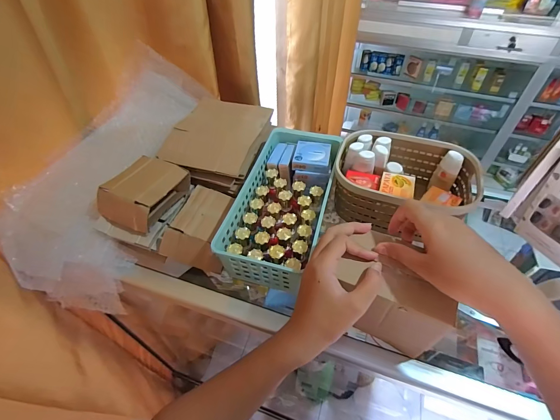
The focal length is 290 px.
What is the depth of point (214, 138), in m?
0.55
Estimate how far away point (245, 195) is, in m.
0.46
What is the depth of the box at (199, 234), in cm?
47.7
